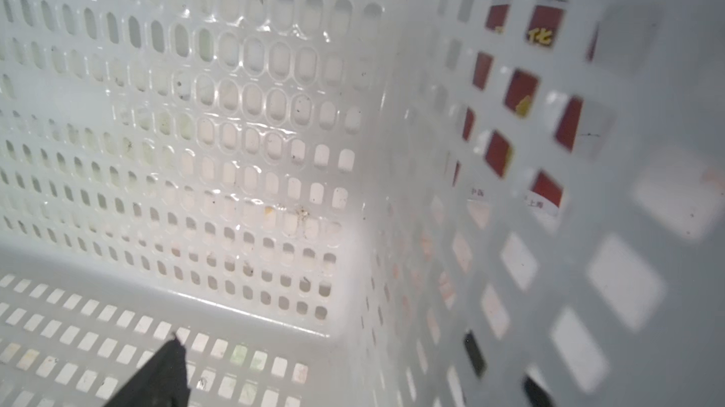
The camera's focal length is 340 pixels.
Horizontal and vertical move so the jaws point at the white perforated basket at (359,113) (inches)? right by 0.8, up by 1.3
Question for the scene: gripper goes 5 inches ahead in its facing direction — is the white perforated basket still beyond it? no
